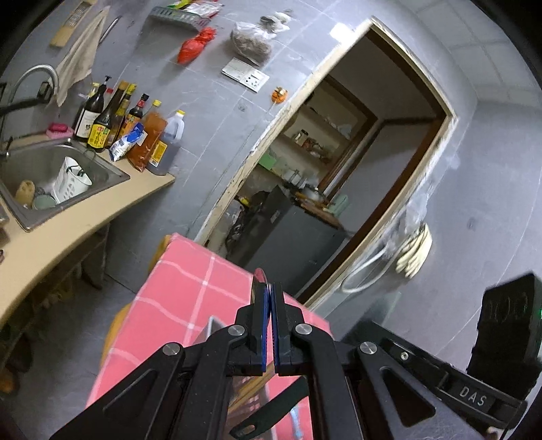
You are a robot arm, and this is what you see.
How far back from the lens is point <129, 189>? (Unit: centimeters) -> Somewhere near 49.8 cm.
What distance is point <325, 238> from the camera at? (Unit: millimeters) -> About 1386 mm.
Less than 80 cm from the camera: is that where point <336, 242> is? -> no
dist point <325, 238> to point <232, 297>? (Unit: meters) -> Estimated: 1.081 m.
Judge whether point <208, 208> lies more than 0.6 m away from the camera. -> yes
